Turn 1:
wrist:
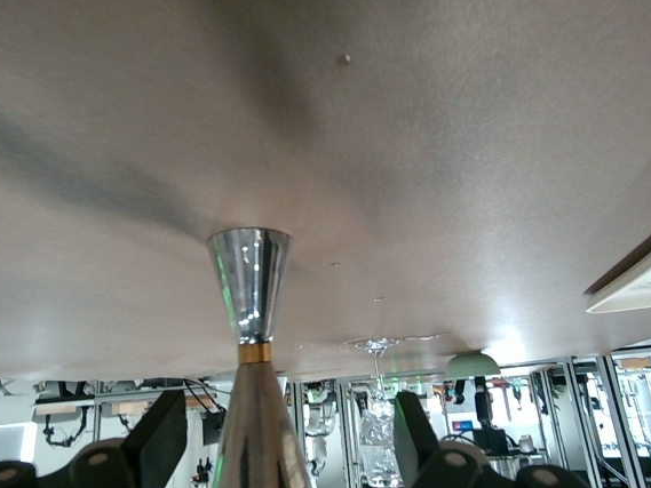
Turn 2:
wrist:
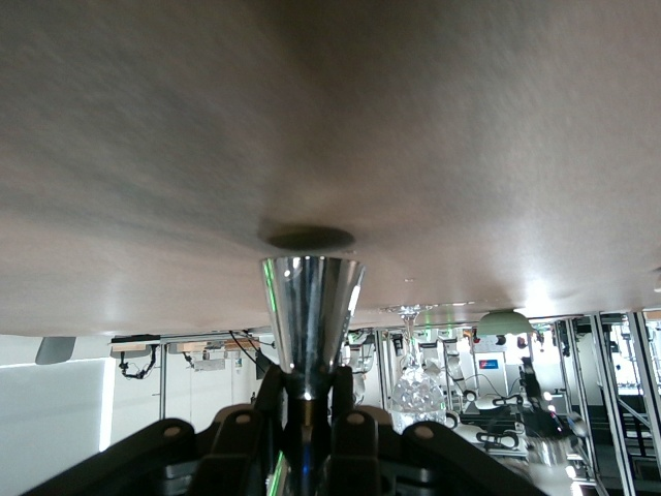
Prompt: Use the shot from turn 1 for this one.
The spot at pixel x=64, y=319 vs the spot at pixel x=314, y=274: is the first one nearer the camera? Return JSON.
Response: {"estimate": false}

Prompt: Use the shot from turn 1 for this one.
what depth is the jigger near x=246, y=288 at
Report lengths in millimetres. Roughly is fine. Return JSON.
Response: {"estimate_mm": 199}

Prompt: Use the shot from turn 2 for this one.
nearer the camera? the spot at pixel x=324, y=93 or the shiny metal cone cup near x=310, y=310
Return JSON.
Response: {"estimate": "spot at pixel x=324, y=93"}

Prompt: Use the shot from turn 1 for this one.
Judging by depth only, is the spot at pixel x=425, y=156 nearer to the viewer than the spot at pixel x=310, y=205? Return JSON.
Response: {"estimate": true}

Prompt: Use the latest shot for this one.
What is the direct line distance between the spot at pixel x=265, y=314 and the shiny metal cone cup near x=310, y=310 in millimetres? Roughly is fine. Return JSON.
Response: {"estimate_mm": 437}

